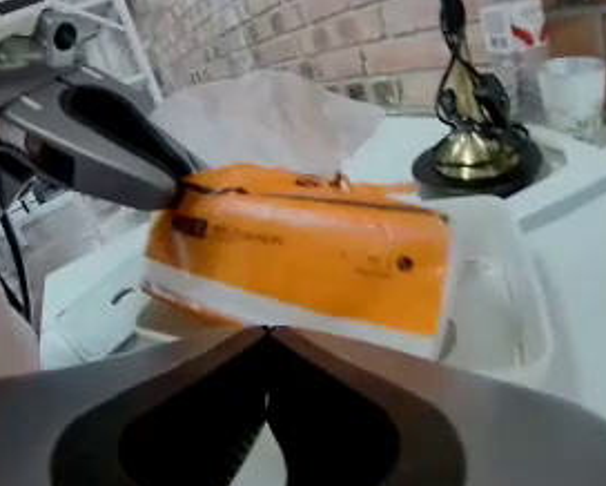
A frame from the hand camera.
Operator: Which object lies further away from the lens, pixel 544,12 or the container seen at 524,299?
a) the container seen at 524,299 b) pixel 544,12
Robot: b
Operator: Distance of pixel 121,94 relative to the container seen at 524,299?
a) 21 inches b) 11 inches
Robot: b
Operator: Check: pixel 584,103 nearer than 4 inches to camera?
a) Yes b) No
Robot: b
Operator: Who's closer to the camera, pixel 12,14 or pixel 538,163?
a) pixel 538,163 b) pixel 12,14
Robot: b
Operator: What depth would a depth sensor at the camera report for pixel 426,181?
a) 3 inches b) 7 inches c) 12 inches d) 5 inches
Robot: c
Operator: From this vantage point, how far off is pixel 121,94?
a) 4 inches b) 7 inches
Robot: b
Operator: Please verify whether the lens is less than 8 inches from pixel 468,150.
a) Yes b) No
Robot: b
